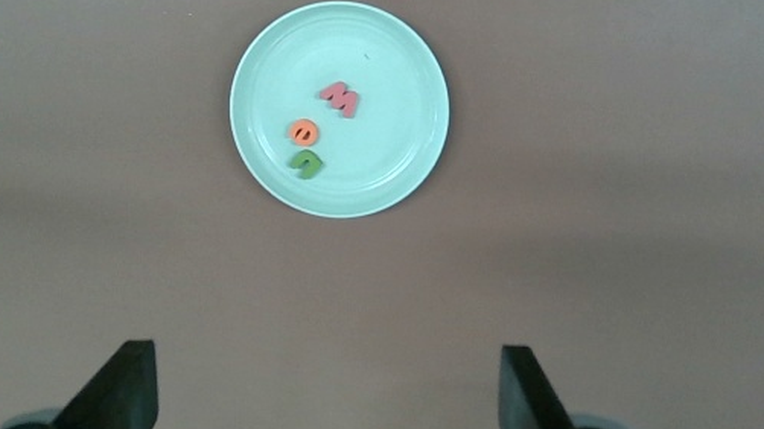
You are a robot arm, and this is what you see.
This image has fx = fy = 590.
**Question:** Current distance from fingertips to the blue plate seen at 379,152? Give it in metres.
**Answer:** roughly 0.400 m

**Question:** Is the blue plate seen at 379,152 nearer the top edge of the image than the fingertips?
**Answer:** yes

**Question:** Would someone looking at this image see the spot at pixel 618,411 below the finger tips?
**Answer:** yes

